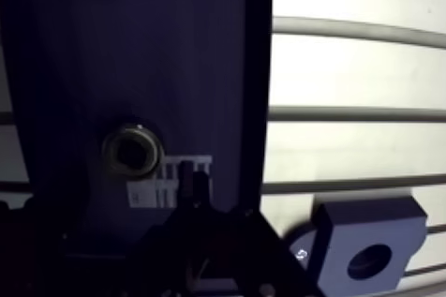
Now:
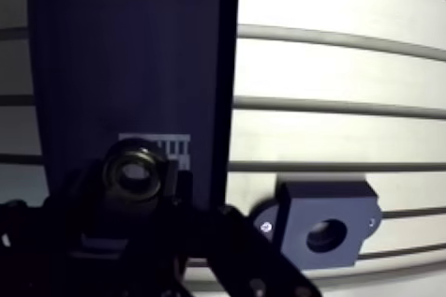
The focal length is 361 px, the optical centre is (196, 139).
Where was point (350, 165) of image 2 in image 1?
[396, 180]
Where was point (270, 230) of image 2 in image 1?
[305, 256]
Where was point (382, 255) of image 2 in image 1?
[423, 271]
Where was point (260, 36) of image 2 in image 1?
[296, 30]
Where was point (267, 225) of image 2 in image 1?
[303, 252]
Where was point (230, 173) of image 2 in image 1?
[264, 196]
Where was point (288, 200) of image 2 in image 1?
[329, 228]
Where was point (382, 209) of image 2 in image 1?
[428, 225]
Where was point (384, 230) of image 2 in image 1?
[429, 245]
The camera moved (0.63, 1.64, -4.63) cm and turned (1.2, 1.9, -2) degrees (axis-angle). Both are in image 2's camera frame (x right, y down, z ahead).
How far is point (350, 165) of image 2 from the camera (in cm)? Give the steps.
Match in image 1: (396, 180)
Lens distortion: too large to triangulate
Depth ≈ 27.3 cm
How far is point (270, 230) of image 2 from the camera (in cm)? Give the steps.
Match in image 1: (305, 256)
Lens distortion: too large to triangulate
Depth ≈ 27.8 cm
